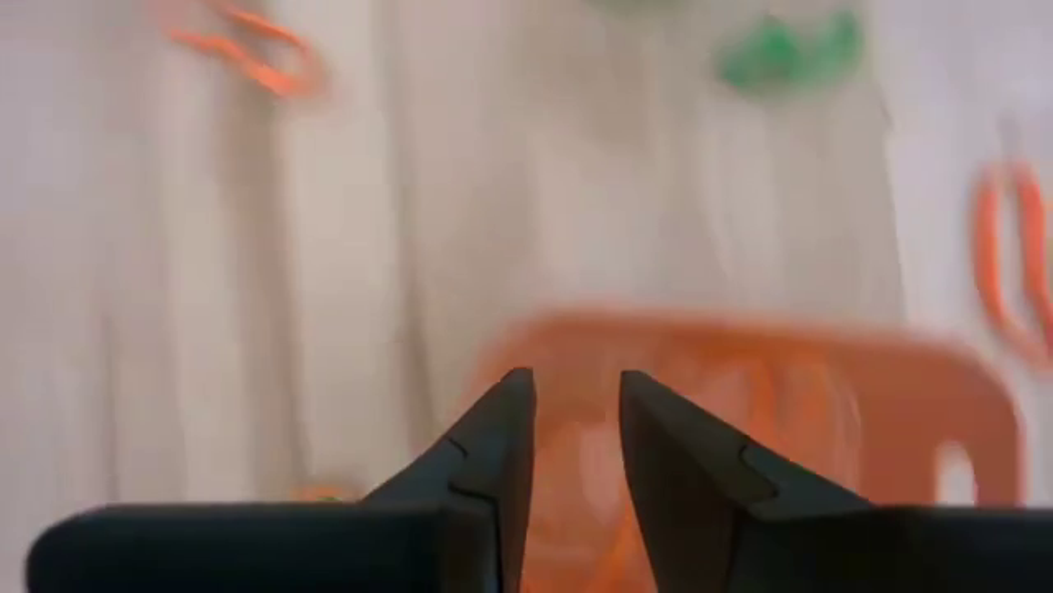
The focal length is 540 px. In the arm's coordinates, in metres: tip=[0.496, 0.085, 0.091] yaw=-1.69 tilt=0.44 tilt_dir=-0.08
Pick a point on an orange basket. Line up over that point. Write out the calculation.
Orange basket: pixel (853, 402)
Going straight down, the gripper lands at: (560, 367)
Error right in the image ~ 0.111 m
Error up in the image ~ -0.013 m
Image right, in the arm's axes = (cos(yaw), sin(yaw)) = (cos(-1.69), sin(-1.69)) = (-0.119, -0.993)
Image up, in the arm's axes = (-sin(yaw), cos(yaw)) = (0.993, -0.119)
Move = error right * image right + error up * image up = 0.111 * (-0.119, -0.993) + (-0.013) * (0.993, -0.119) = (-0.026, -0.109) m
Target = tip + move = (0.496, 0.085) + (-0.026, -0.109) = (0.470, -0.024) m
Length of the move = sqrt((-0.026)**2 + (-0.109)**2) = 0.112 m
Lined up before the move (within 0.02 m)? 0.112 >= 0.02, so no
